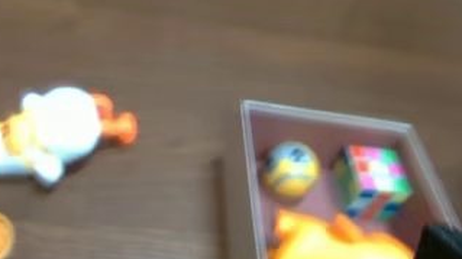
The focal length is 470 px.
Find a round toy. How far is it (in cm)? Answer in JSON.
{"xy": [291, 172], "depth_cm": 48.8}
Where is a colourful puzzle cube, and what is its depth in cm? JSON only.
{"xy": [368, 165], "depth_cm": 50.5}
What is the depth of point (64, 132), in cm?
45.5
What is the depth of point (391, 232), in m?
0.515
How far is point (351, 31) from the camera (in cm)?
78.1
